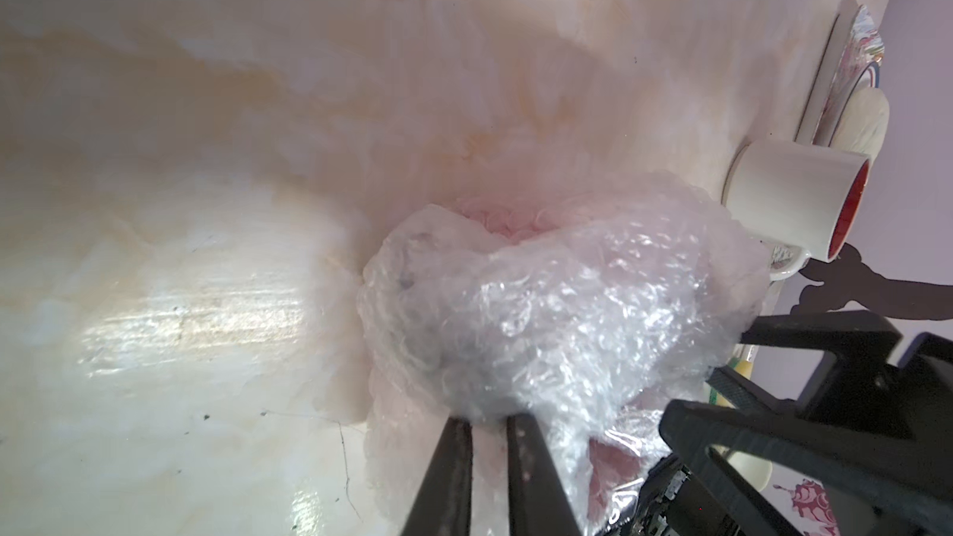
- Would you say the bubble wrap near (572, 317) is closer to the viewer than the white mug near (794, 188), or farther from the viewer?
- closer
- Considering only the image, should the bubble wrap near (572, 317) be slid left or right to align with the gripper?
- left
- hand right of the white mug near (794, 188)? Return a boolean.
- false
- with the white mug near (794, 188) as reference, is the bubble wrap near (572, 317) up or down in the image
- down
